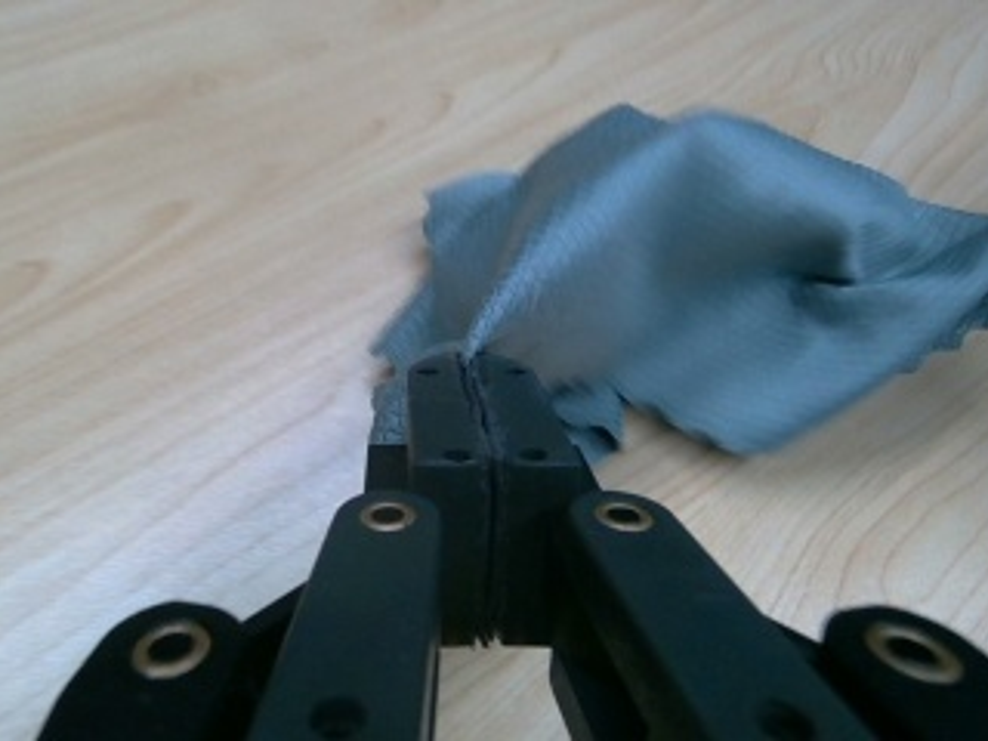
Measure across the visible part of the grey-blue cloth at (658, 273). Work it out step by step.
True size ~ 13.8 cm
Edge pixels: (430, 207), (925, 352)
Apparent size = sqrt((925 - 430)**2 + (352 - 207)**2) = 516 px
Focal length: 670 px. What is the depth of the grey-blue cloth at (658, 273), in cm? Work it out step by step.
Distance from the camera = focal length * true size / apparent size = 670 * 13.8 / 516 = 17.9 cm
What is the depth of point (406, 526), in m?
0.073
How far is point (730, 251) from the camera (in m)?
0.163
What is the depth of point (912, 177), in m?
0.263
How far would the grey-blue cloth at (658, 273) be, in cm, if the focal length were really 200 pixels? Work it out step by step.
Distance from the camera = focal length * true size / apparent size = 200 * 13.8 / 516 = 5.3 cm
